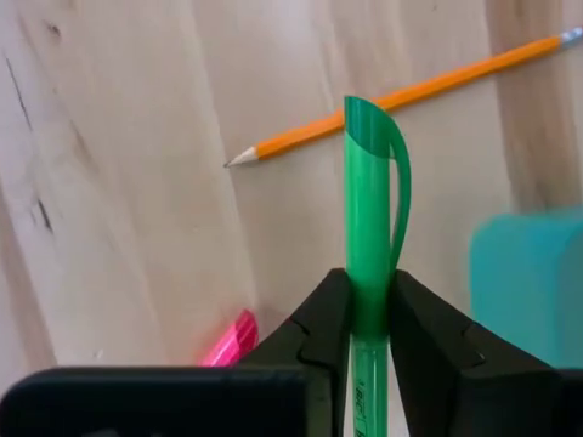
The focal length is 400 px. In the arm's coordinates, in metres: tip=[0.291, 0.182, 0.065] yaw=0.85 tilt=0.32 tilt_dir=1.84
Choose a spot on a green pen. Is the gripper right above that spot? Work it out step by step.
Green pen: at (368, 206)
Going straight down, the gripper lands at: (332, 248)
Gap right in the image ≈ -0.006 m, after correcting for the viewing angle (in raw pixels, the point is right of the landing spot)
Gap up in the image ≈ 0.023 m
Image right, in the arm's axes = (cos(yaw), sin(yaw)) = (cos(0.85), sin(0.85)) = (0.660, 0.751)
Image up, in the arm's axes = (-sin(yaw), cos(yaw)) = (-0.751, 0.660)
Move = gap right × image right + gap up × image up = -0.006 × (0.660, 0.751) + 0.023 × (-0.751, 0.660) = (-0.021, 0.011) m
Target = tip + move = (0.291, 0.182) + (-0.021, 0.011) = (0.270, 0.193) m
Length of the move = √((-0.021)² + 0.011²) = 0.024 m
Lined up (within 0.02 m)? 0.024 ≥ 0.02, so no
